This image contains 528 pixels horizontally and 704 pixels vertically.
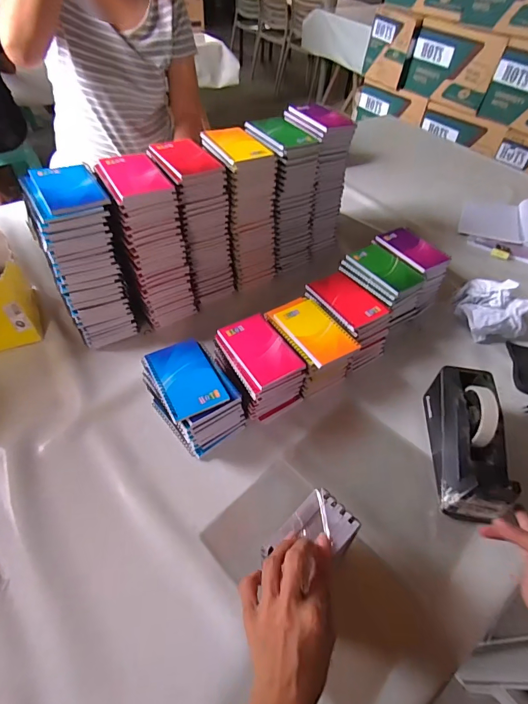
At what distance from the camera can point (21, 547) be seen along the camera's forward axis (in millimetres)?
485

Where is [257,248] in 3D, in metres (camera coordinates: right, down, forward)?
(-0.014, -0.207, 0.783)

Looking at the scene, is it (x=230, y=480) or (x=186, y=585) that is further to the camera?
(x=230, y=480)

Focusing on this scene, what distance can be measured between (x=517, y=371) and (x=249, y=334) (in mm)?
486

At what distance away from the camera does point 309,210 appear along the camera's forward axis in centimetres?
81.8

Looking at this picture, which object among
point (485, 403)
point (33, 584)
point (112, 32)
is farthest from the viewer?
point (112, 32)

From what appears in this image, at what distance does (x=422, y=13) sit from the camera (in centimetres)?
168.1

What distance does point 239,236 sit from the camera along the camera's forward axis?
29.38 inches

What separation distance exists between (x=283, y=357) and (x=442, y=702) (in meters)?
1.078

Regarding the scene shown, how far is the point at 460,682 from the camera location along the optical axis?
1033 millimetres

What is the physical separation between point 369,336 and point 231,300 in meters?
0.303

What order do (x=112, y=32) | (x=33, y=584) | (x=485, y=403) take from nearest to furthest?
(x=33, y=584) → (x=485, y=403) → (x=112, y=32)

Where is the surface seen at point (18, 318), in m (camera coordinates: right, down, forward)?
(-0.404, -0.055, 0.642)

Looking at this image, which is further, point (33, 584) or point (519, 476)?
point (519, 476)

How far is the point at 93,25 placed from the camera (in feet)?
2.704

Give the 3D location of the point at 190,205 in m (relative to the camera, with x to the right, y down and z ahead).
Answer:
(-0.123, -0.244, 0.651)

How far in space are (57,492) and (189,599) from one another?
0.229m

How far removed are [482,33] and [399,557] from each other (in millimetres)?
1997

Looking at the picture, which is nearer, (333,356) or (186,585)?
(186,585)

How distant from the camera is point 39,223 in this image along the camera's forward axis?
53.0 centimetres

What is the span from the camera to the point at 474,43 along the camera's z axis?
62.40 inches

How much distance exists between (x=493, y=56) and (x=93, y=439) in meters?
2.016

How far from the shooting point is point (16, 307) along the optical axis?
62.9cm
